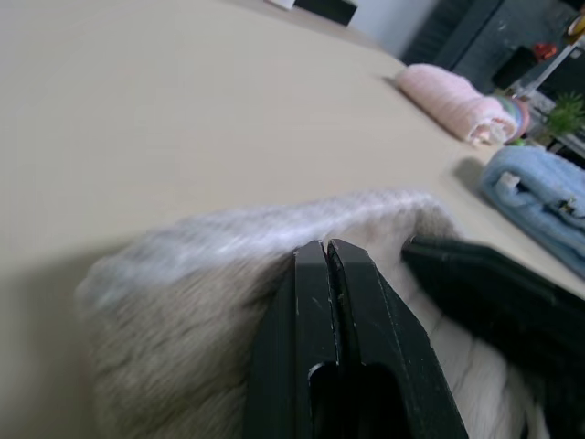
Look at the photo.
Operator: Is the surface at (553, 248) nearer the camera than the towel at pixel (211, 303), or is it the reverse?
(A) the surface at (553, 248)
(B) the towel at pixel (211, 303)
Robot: B
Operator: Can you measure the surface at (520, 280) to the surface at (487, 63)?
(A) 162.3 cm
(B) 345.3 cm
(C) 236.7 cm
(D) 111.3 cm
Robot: D
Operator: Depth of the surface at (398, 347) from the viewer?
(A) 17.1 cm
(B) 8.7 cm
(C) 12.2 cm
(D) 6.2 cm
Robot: D
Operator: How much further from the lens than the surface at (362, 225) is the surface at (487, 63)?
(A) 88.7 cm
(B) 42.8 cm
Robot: A
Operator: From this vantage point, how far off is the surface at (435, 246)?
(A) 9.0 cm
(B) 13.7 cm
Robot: B
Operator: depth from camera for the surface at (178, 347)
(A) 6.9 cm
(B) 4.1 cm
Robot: A
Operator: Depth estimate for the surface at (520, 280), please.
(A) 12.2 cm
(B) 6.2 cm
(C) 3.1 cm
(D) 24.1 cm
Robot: A
